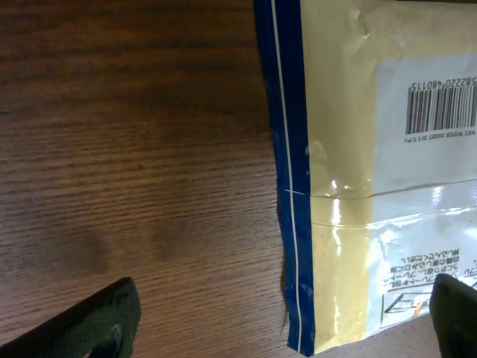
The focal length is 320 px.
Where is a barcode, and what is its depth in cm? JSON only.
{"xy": [441, 107], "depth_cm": 10.1}
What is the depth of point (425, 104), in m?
0.10
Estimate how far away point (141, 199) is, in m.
0.10
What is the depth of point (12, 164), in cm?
8.3
